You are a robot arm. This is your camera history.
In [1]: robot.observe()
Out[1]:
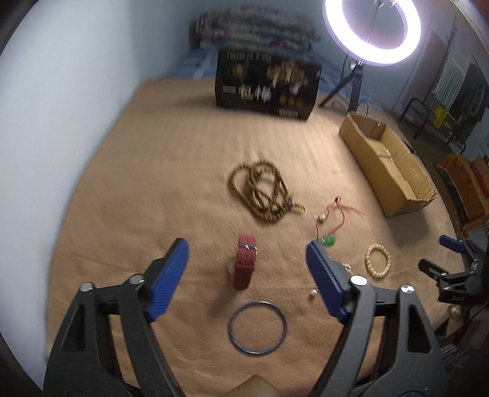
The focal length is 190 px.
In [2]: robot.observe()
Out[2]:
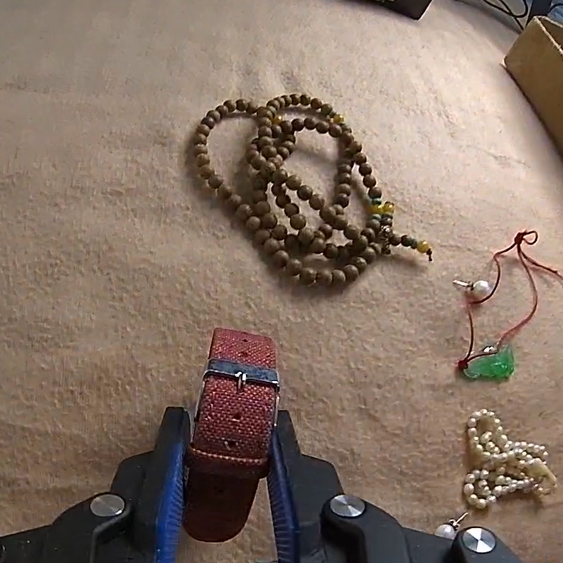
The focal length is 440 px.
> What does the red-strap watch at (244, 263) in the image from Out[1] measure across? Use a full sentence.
To fit around the red-strap watch at (244, 263) in the image from Out[1], the fingers should spread 0.020 metres.
